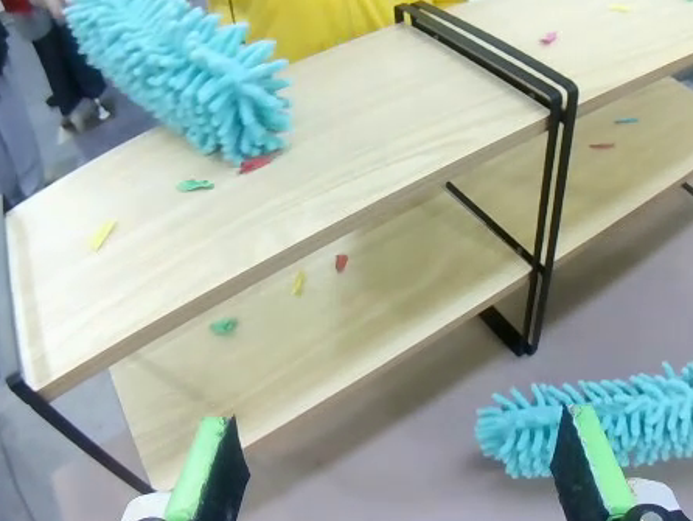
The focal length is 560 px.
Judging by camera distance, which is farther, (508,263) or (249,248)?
(508,263)

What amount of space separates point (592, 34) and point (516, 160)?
0.193 m

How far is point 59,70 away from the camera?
102.22 inches

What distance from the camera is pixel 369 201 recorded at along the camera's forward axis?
1.151 feet

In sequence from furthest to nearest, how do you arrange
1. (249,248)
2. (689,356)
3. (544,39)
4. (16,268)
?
(689,356)
(544,39)
(16,268)
(249,248)

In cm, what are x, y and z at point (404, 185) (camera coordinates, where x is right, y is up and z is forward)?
(3.7, 4.7, 35.4)

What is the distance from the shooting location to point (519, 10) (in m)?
0.497

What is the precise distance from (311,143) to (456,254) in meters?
0.215

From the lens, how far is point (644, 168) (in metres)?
0.577

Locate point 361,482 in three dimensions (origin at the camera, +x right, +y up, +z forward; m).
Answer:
(0.013, -0.237, 0.571)

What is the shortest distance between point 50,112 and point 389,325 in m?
3.324

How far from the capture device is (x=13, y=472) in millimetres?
1546

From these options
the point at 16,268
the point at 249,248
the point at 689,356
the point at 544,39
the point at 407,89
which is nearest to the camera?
the point at 249,248

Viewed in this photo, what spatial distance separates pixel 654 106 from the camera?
25.42 inches

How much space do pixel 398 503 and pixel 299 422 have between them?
6.65 inches

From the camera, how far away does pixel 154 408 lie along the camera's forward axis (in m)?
0.491

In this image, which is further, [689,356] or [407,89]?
[689,356]

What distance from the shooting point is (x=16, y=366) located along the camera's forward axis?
0.293 m

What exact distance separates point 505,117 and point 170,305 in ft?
0.855

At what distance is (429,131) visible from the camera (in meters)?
0.387

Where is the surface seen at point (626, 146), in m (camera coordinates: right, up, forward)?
(0.332, 0.138, 0.606)

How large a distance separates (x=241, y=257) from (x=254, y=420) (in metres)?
0.192
